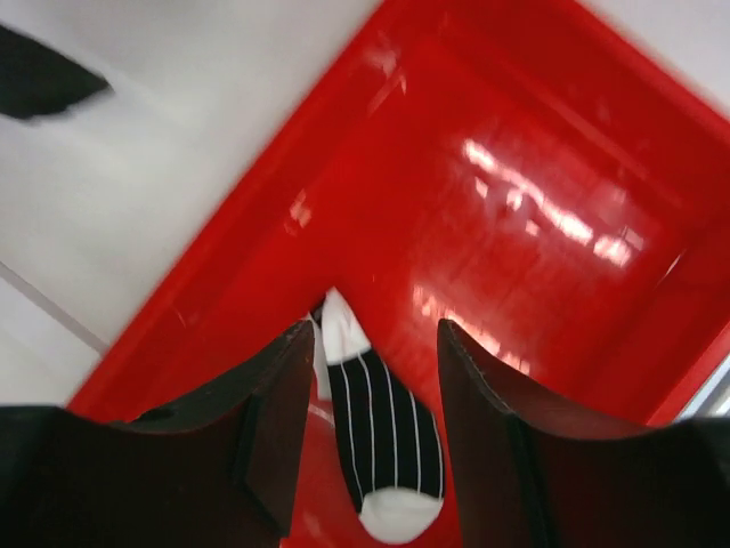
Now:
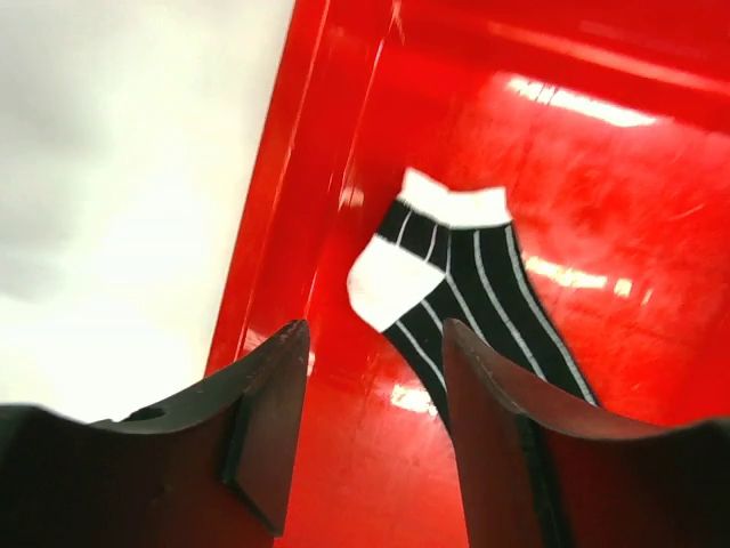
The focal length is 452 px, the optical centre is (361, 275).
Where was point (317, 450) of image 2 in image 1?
[274, 300]
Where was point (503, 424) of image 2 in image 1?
on the gripper
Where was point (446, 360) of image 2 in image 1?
on the gripper
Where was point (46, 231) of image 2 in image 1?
[139, 71]
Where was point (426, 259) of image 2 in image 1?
moved
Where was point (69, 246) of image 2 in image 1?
[152, 87]
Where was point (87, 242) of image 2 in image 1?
[168, 91]
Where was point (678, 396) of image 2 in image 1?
[529, 340]
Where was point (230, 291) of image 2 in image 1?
[287, 135]
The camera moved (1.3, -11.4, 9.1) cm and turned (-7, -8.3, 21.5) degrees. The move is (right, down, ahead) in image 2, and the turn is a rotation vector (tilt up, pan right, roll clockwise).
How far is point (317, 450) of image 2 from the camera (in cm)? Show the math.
In image 1: (274, 300)
Lens distortion: small
Corrected for the turn = (274, 300) rotated by (7, 8.3, -21.5) degrees = (344, 264)
Parallax in y = 264 - 450 = -186 px
Pixels from centre = 264 - 275 = -11 px
Depth = (focal length · move down - pixels from centre · move ahead) / parallax = (452 · (-11.4) - (-11) · 9.1) / (-186) = (-5152.8 - (-100.1)) / (-186) = -5052.7 / (-186) = 27.2 cm
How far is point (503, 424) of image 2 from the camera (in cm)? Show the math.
In image 1: it moves with the camera, so can't triangulate
Depth by eye ≈ 7.9 cm
